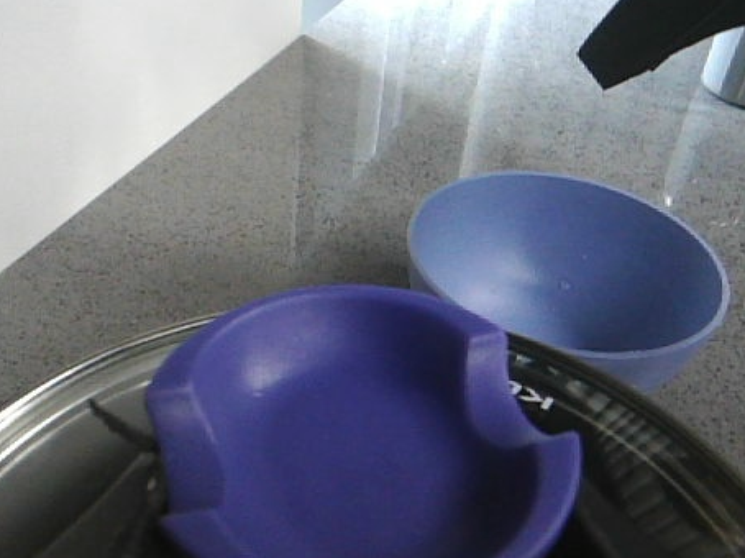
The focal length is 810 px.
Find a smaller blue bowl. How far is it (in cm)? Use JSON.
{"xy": [363, 478], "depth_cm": 10.9}
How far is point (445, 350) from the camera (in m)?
0.120
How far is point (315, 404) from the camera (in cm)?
11.9
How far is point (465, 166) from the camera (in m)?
0.583
